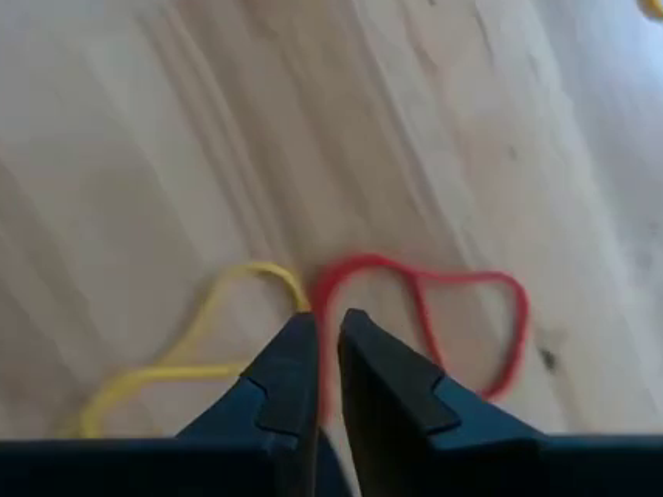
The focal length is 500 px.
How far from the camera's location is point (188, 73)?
0.142 m

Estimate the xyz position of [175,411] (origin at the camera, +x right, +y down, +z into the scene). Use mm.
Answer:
(-49, 52, 155)

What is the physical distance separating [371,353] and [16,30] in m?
0.127

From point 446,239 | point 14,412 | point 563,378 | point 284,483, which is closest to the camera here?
point 284,483

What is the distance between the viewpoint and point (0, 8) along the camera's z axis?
12.5cm

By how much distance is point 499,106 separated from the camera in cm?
17.3

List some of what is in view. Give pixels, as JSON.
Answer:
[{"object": "red band", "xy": [448, 316]}]

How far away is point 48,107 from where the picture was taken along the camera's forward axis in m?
0.132

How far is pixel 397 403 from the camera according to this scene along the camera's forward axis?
0.067 meters

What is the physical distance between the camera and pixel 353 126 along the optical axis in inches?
6.25

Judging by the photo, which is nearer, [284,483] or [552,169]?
[284,483]

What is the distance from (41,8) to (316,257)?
0.106m

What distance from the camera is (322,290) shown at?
0.164m

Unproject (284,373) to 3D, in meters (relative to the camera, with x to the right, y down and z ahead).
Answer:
(-0.007, 0.018, 0.073)

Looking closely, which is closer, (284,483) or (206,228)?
(284,483)

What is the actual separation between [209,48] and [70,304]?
8.5 centimetres

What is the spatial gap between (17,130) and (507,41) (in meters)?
0.153

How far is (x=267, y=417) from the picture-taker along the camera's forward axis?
0.201ft
